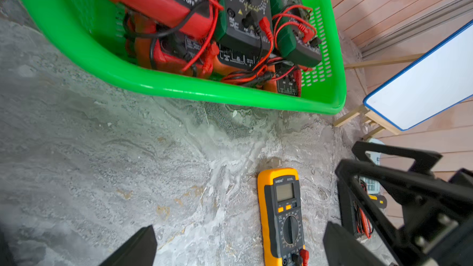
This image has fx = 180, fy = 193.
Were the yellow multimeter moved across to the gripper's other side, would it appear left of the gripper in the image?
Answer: yes
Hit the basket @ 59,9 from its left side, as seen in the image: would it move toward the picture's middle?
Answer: yes
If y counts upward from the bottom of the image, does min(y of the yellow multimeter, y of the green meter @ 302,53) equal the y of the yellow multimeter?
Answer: yes
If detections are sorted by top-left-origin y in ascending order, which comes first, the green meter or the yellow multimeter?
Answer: the green meter
